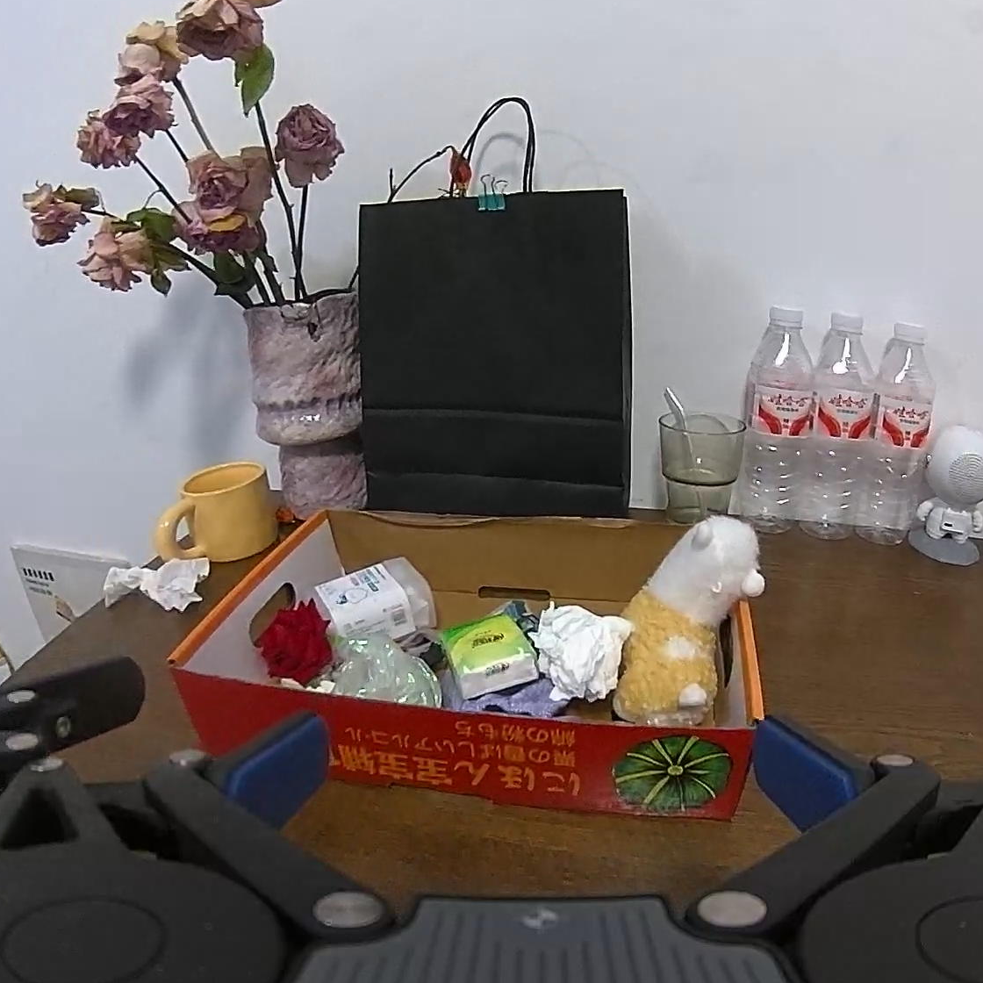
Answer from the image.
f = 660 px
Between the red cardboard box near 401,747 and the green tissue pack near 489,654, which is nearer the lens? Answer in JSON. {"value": "red cardboard box"}
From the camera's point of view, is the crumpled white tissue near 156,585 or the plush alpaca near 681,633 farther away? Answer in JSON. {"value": "crumpled white tissue"}
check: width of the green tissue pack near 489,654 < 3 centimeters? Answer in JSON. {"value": false}
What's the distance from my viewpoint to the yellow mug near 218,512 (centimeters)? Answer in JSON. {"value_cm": 59.2}
